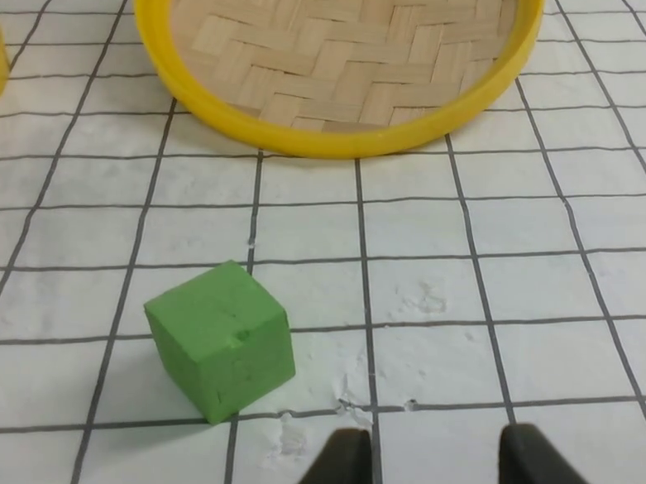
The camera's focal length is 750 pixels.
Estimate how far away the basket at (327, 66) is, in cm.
38.3
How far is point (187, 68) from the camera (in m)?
0.40
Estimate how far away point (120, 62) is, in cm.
43.9
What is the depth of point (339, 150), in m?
0.37
